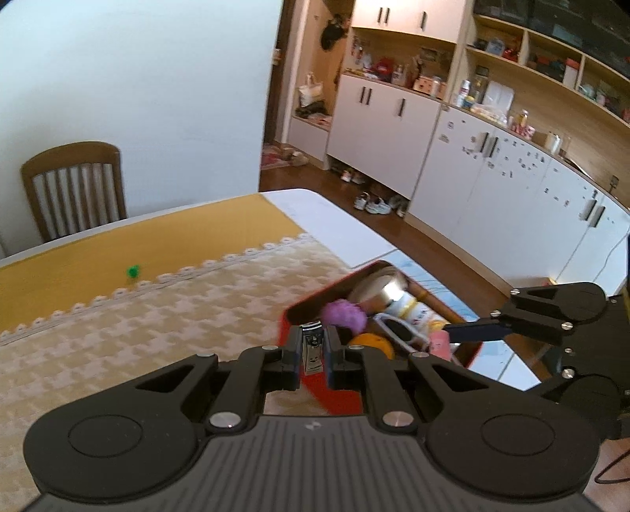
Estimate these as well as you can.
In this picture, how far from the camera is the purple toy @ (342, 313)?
32.0 centimeters
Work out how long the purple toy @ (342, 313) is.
5.2 centimeters
